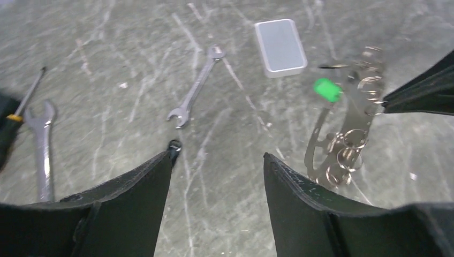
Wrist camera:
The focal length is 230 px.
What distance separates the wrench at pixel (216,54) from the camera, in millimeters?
416 millimetres.
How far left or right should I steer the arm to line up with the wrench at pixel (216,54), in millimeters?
15 millimetres to the left.
